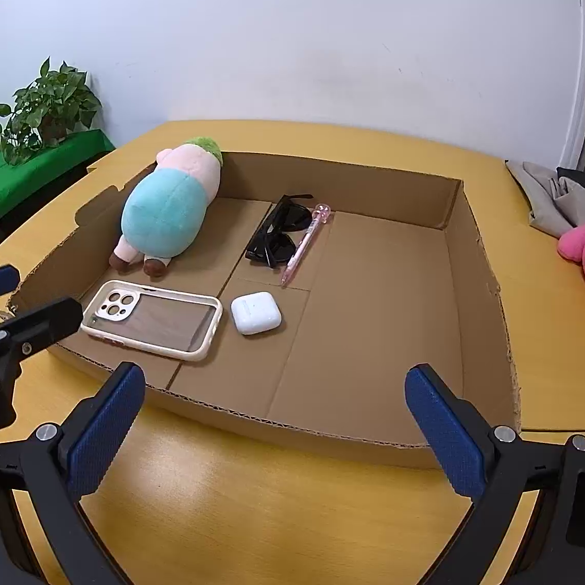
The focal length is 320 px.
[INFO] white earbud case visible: Yes
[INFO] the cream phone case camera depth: 306 millimetres
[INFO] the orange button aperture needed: Not in the image
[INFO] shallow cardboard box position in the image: (480, 253)
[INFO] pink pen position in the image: (305, 245)
